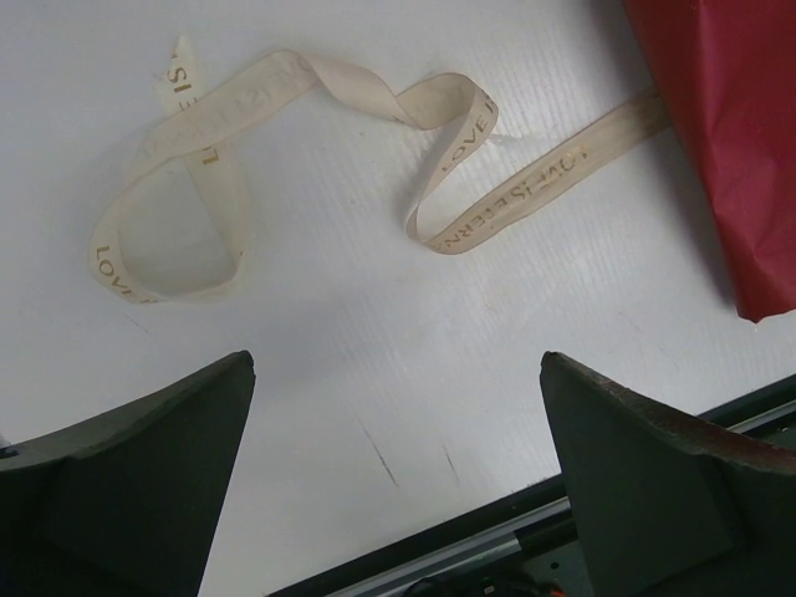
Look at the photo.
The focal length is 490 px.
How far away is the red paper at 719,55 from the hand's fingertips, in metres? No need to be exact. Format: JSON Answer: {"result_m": 0.21}
